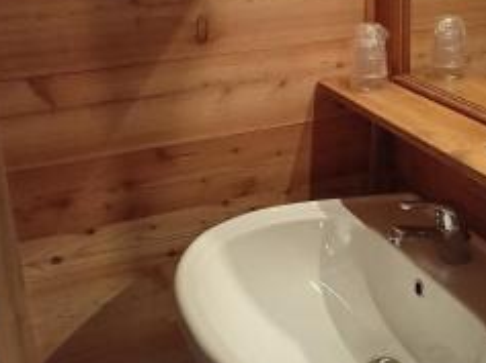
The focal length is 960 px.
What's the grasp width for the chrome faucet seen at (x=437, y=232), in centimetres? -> 5.3
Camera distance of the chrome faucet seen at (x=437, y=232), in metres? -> 1.412
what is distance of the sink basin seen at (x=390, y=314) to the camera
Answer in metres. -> 1.441
